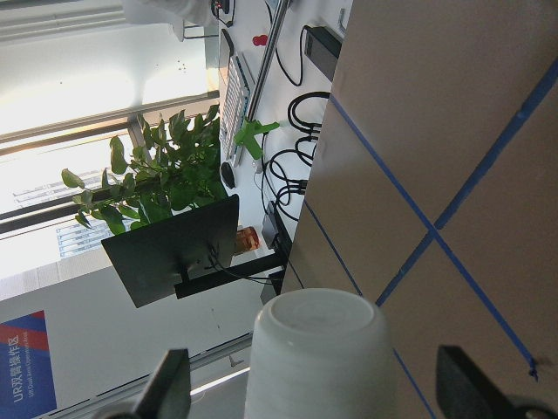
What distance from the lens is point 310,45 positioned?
66.7 cm

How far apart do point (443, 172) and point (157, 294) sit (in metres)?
1.00

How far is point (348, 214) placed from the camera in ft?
2.02

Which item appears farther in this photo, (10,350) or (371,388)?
(10,350)

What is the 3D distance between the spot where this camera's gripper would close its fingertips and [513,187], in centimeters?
26.5

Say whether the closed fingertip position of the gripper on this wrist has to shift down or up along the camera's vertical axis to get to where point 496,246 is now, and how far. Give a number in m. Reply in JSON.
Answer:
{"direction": "up", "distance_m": 0.024}

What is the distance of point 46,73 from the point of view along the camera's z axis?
319.2cm

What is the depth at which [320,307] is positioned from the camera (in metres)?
0.17

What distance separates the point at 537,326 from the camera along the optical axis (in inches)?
14.03

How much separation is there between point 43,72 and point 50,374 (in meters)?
2.29

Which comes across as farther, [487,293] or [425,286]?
[425,286]

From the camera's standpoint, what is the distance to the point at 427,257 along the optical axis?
1.545ft

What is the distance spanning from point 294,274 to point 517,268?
620 millimetres

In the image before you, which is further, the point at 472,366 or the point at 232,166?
the point at 232,166

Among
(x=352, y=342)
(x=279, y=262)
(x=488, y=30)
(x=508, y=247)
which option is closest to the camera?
(x=352, y=342)

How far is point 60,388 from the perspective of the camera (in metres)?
2.15

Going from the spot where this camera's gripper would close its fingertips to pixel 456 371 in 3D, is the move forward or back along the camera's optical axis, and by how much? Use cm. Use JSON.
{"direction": "back", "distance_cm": 3.2}

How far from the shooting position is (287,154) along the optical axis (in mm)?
959

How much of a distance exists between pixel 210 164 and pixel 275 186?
191.2 centimetres

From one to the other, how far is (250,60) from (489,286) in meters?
0.80

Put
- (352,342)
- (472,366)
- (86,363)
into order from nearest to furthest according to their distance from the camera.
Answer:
(472,366) < (352,342) < (86,363)

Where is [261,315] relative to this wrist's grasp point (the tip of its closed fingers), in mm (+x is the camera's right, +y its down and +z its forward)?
(-20, -12, 14)

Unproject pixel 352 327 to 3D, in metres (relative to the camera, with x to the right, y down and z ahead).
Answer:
(0.028, 0.046, 0.157)

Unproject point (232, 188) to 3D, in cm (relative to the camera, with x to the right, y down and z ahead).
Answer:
(-18.6, -8.2, 155.2)

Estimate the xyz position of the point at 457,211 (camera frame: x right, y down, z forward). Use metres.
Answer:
(0.176, 0.002, 0.405)

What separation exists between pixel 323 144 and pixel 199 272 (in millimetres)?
696

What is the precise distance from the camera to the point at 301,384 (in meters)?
0.15
